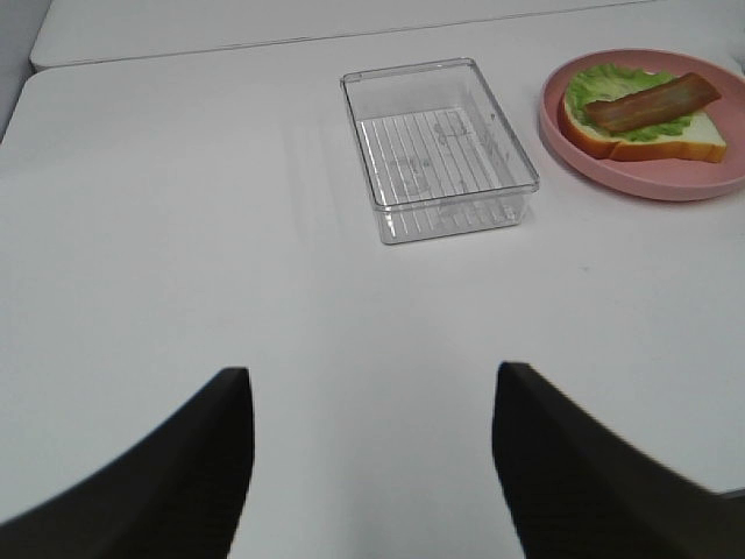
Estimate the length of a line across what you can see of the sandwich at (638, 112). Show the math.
Actual span ≈ 13.1 cm
Opposite edges: (559, 110), (706, 114)
Apparent span = √((706 - 559)² + (114 - 110)²) = 147 px
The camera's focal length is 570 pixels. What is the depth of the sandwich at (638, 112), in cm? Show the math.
Depth = focal length · actual span / apparent span = 570 · 13.1 / 147 = 50.8 cm
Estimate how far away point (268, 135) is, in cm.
57.5
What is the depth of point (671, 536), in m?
0.06
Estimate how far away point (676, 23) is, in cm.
69.5
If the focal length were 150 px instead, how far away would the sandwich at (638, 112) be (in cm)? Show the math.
Depth = focal length · actual span / apparent span = 150 · 13.1 / 147 = 13.4 cm
